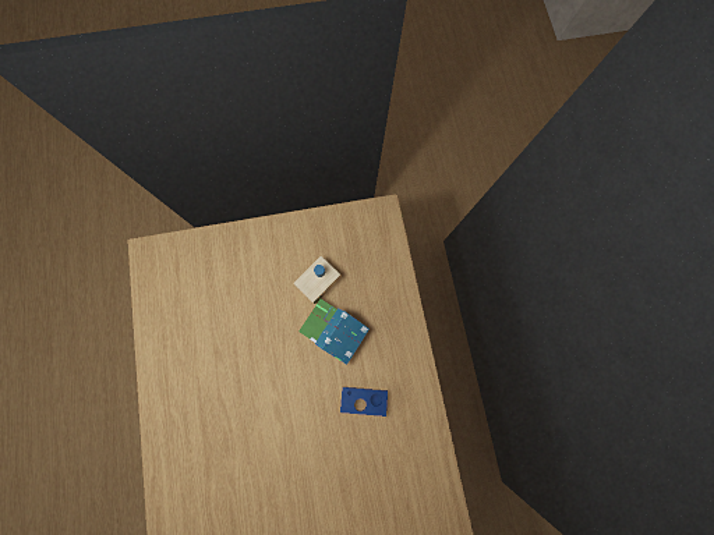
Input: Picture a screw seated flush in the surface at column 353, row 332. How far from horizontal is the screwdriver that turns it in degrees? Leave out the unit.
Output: 57
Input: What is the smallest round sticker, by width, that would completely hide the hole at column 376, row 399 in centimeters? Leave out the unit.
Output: 3
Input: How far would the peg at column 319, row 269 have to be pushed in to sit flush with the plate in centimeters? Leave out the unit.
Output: 3
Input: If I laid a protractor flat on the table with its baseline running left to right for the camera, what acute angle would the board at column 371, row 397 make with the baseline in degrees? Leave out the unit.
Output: 5
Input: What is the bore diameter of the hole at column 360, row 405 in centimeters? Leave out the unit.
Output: 3
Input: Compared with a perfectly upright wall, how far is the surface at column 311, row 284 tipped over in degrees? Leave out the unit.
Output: 87
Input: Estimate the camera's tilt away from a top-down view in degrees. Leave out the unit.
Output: 12
